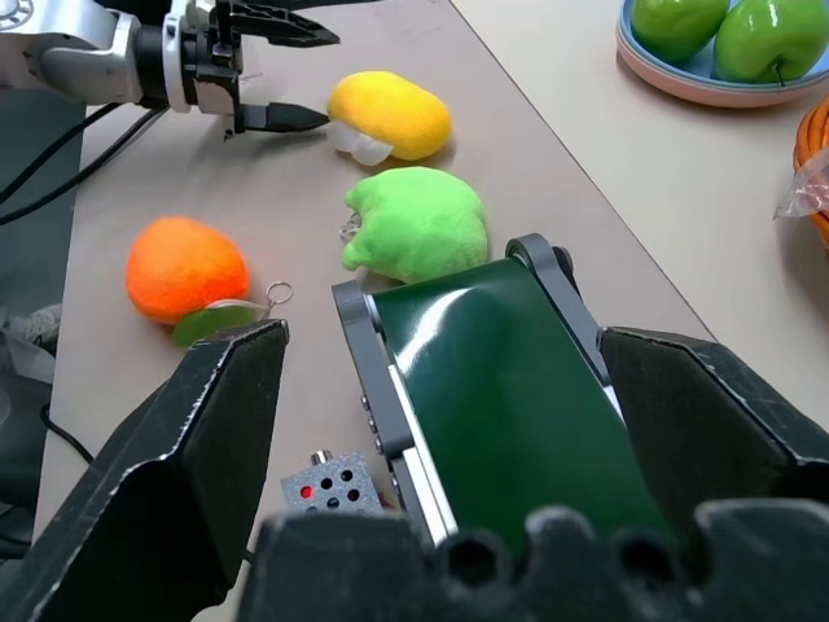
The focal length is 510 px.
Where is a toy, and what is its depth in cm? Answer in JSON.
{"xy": [387, 115], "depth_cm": 37.7}
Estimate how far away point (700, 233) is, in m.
0.363
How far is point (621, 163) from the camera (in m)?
0.404
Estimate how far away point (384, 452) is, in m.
0.213
